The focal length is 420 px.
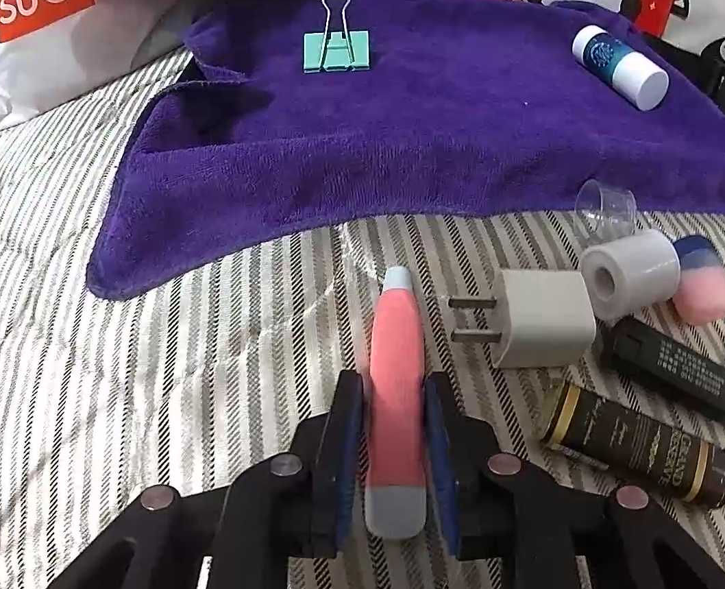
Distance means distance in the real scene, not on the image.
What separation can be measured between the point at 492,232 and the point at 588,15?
0.871 feet

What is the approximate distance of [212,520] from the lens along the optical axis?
71 millimetres

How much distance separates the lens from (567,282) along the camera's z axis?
0.399ft

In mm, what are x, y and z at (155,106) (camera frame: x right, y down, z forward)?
(-96, -84, 162)

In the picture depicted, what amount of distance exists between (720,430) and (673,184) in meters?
0.118

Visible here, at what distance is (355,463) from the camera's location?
0.294 feet

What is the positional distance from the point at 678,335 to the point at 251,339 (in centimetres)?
16.7

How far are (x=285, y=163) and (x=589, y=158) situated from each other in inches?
4.73

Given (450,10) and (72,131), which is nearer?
(72,131)

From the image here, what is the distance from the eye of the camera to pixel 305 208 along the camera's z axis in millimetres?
161

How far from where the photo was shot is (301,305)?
0.148 meters

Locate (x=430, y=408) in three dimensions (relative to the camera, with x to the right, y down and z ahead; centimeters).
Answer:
(1.7, 2.9, 10.3)

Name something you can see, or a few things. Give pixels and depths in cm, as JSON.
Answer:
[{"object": "pink pen-shaped tube", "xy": [397, 397], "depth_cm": 11.7}, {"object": "bed", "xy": [125, 418], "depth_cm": 12.3}]

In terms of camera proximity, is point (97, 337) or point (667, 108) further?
point (667, 108)

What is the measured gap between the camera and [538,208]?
0.556 ft

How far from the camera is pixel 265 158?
14.1cm

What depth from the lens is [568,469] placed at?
0.365 feet

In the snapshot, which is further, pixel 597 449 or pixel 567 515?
pixel 597 449
